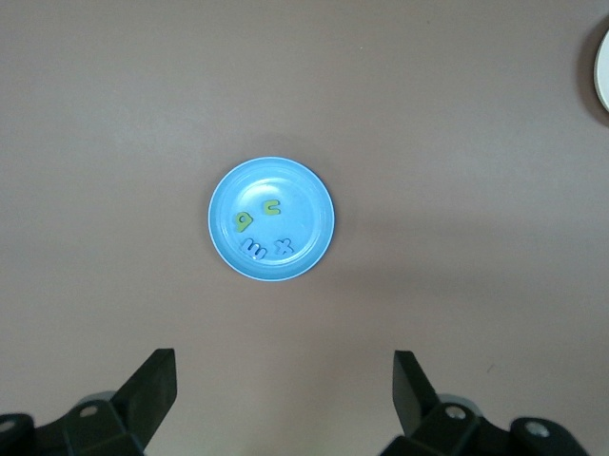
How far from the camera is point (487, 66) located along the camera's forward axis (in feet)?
1.926

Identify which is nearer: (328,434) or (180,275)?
(180,275)

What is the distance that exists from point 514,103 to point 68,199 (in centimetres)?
74.2

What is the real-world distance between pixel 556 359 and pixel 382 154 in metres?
0.499

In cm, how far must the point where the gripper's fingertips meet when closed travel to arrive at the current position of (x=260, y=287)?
46.9

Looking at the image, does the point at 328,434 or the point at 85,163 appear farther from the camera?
the point at 328,434

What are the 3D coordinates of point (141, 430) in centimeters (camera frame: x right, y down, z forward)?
(-5.6, 6.7, 12.4)

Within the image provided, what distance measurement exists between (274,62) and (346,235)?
0.978ft

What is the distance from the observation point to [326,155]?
0.598 m

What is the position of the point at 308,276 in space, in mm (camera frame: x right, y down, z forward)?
(2, 76, 627)

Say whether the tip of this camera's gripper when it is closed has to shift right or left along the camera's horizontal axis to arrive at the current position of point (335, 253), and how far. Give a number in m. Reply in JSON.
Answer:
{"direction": "right", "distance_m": 0.057}

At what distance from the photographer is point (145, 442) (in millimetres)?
128

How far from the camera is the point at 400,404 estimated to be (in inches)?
5.35

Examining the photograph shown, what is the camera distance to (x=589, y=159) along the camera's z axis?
617mm

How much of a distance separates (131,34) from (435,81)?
0.477 metres

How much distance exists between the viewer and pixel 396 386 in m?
0.145

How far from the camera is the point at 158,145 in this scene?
1.916 ft

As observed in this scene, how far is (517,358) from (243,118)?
642mm

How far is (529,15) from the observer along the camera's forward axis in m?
0.578

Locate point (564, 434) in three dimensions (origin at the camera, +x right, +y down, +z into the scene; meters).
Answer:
(0.066, 0.052, 0.094)

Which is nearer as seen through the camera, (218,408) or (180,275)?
(180,275)

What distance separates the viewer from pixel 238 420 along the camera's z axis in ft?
2.180

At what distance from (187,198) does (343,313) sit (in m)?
0.326

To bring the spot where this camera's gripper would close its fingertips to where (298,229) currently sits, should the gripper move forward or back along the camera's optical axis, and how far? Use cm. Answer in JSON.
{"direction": "forward", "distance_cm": 44.5}

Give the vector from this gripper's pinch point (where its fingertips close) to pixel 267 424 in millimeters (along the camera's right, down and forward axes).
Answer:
(-62, 288, 504)
